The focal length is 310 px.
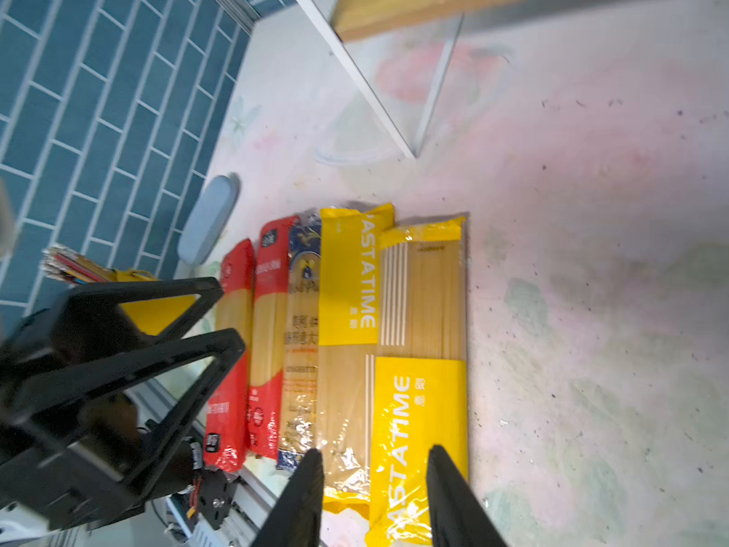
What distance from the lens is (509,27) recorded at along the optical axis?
34.5cm

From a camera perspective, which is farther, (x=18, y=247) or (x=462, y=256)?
(x=18, y=247)

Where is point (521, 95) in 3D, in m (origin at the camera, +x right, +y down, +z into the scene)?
(0.160, -0.169, 0.319)

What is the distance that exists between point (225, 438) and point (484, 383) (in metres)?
0.317

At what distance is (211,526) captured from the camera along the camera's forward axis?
1.296 feet

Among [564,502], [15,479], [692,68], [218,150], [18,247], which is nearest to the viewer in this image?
[15,479]

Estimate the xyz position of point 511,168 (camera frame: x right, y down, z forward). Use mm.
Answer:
(146, -96, 306)

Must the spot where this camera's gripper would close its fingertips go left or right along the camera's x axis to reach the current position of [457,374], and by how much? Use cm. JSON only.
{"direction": "right", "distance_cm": 8.1}

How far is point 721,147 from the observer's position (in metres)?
0.225

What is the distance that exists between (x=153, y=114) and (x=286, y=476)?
0.651 m

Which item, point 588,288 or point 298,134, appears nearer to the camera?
point 588,288

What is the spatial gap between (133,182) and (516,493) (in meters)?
0.745

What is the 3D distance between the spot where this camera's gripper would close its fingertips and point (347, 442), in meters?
0.232

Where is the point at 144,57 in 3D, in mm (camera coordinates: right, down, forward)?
(-403, -369, 589)

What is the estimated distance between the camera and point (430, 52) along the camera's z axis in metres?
0.397

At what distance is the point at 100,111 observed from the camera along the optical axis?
0.551 meters

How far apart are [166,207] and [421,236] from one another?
1.934 ft

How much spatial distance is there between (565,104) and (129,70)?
0.698 meters

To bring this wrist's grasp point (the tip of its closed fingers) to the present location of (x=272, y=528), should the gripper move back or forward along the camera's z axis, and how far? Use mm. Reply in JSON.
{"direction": "back", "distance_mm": 29}

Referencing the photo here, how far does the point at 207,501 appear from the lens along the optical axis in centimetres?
40.2

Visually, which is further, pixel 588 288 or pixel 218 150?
pixel 218 150

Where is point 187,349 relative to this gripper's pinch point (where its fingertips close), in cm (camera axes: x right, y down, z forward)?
(-8.6, -1.9, 5.6)

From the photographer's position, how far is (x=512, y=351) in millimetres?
267

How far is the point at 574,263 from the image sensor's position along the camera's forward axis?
258 millimetres

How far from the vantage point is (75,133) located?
20.87 inches

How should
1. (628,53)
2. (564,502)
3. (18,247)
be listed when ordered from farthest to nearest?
1. (18,247)
2. (628,53)
3. (564,502)

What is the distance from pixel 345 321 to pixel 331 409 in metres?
0.087
